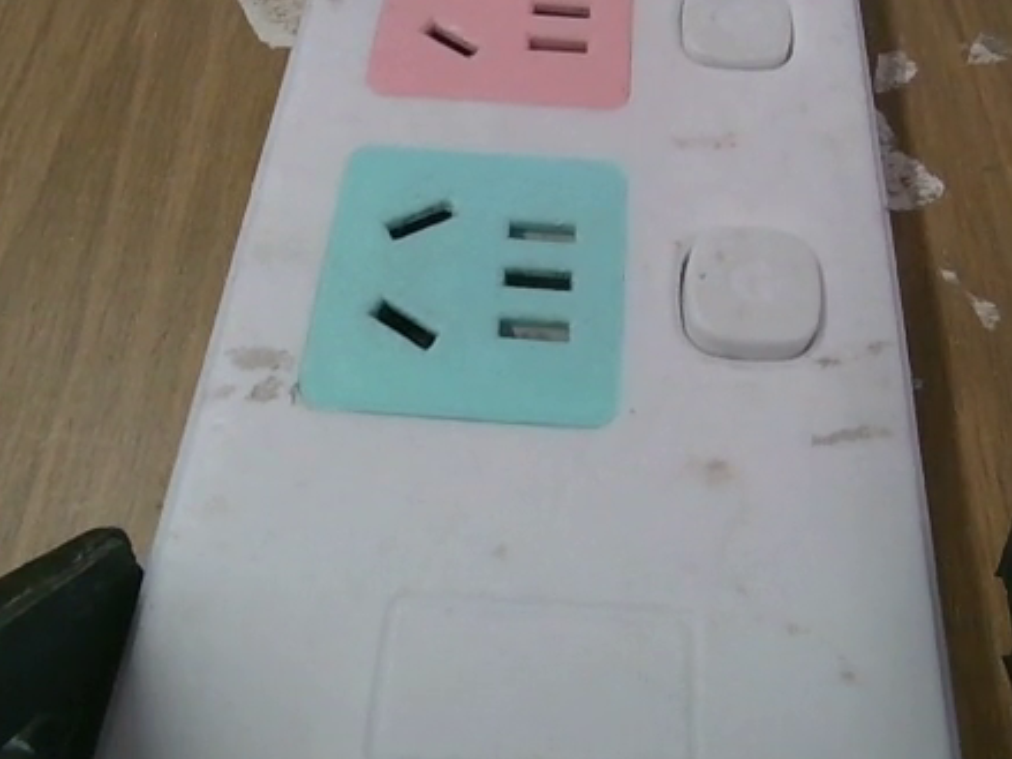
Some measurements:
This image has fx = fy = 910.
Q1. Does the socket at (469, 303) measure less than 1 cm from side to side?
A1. no

